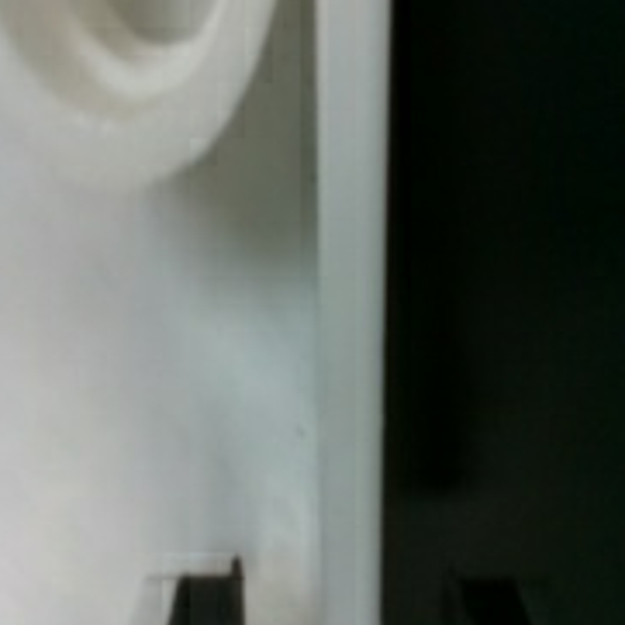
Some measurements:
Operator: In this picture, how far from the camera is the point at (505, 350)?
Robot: I'd say 0.091 m.
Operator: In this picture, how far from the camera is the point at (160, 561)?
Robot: I'd say 0.094 m.
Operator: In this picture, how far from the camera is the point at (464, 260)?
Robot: I'd say 0.088 m.
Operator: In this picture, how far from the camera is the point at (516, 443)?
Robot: I'd say 0.095 m.
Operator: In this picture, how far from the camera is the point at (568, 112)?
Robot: I'd say 0.083 m.
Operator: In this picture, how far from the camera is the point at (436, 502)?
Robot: I'd say 0.097 m.
